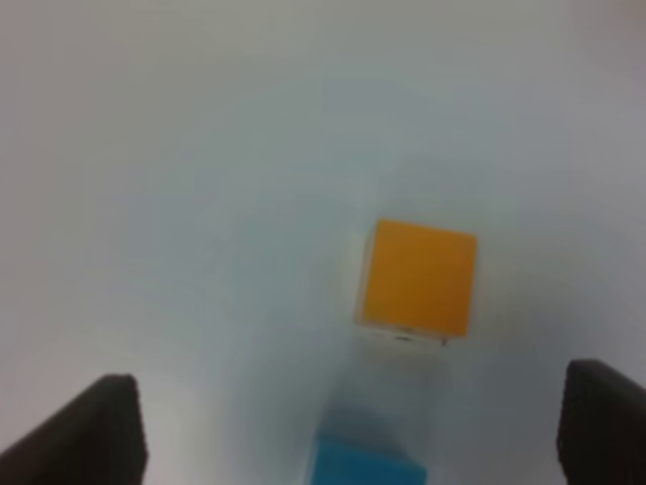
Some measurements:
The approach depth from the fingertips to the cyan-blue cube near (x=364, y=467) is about 0.073 meters.
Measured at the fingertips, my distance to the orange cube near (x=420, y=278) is 0.119 meters.
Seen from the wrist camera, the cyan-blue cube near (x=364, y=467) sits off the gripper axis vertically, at 0.083 meters down.
